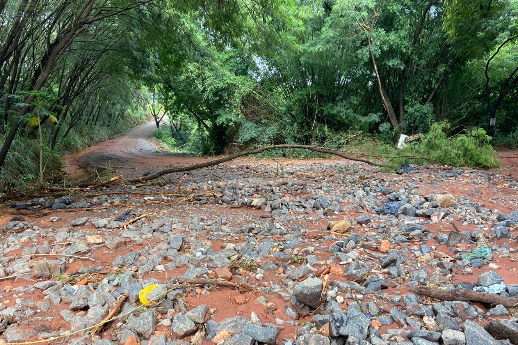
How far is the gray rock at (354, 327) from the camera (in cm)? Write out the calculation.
Edges: (340, 327), (368, 327)
Actual size ≈ 14.1 cm
Apparent size = 368 - 340 = 28 px
Focal length ≈ 330 px
Distance = focal length * actual size / apparent size = 330 * 14.1 / 28 = 166.2 cm
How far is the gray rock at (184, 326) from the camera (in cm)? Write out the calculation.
Edges: (174, 316), (193, 333)
Actual size ≈ 13.5 cm
Apparent size = sqrt((193 - 174)^2 + (333 - 316)^2) = 25 px
Distance = focal length * actual size / apparent size = 330 * 13.5 / 25 = 178.2 cm
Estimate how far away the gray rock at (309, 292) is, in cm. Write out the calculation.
Edges: (314, 277), (314, 307)
Actual size ≈ 17.4 cm
Apparent size = 307 - 277 = 30 px
Distance = focal length * actual size / apparent size = 330 * 17.4 / 30 = 191.4 cm
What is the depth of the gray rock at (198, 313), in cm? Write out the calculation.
Edges: (185, 314), (207, 314)
Actual size ≈ 11.9 cm
Apparent size = 207 - 185 = 22 px
Distance = focal length * actual size / apparent size = 330 * 11.9 / 22 = 178.5 cm
